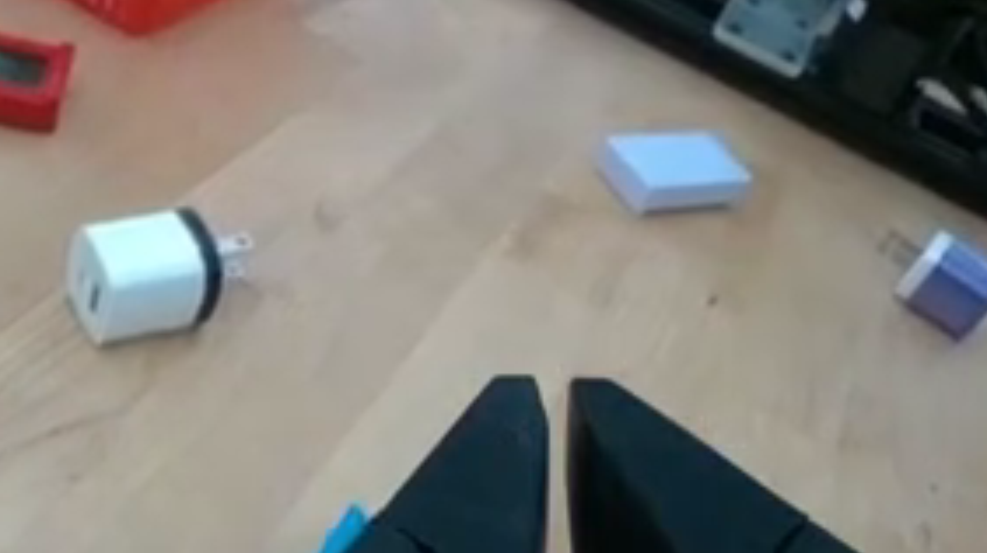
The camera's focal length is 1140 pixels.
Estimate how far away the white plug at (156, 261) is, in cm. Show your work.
Physical span ≈ 3.3 cm
Edges: (148, 215), (169, 332)
Span in pixels = √((169 - 148)² + (332 - 215)²) = 119 px
Distance from the camera = focal length × physical span / span in pixels = 1140 × 3.3 / 119 = 31.6 cm
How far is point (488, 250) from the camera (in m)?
0.41
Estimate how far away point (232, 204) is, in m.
0.38
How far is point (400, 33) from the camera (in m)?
0.52
